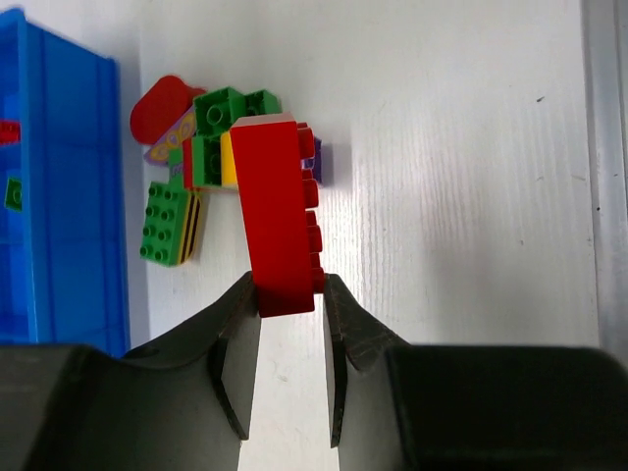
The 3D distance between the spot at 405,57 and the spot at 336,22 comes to 5.9 centimetres.
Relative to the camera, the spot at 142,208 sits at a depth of 34.8 centimetres.
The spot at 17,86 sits 39.8 centimetres from the camera.
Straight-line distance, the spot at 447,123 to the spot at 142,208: 26.4 centimetres.
